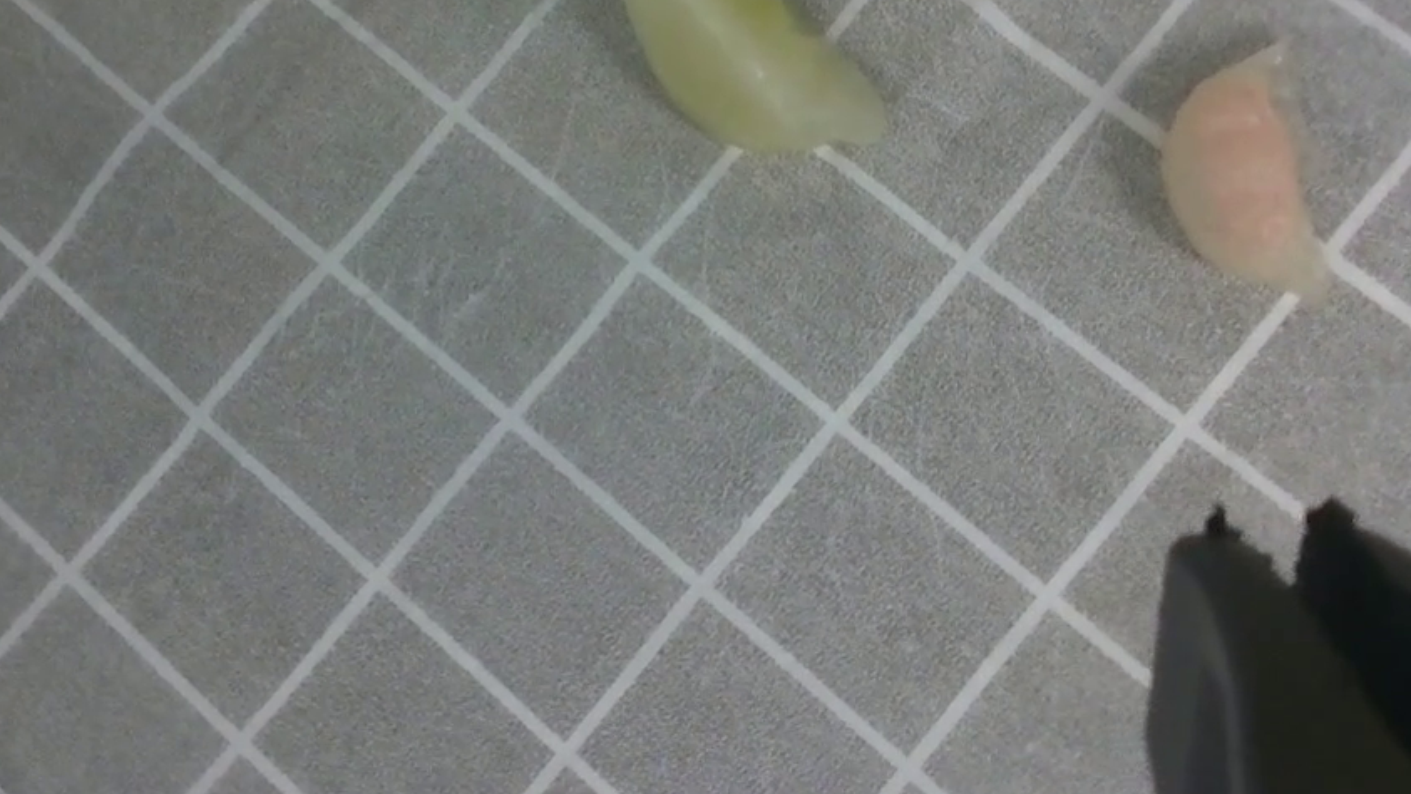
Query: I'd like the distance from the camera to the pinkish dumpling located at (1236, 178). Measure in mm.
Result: around 261 millimeters
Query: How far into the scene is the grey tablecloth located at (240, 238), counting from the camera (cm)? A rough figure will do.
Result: around 31 centimeters
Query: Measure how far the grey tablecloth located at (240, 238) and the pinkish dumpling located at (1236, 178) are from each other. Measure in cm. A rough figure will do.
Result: around 19 centimeters
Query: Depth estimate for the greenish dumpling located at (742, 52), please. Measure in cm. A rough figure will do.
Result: around 27 centimeters
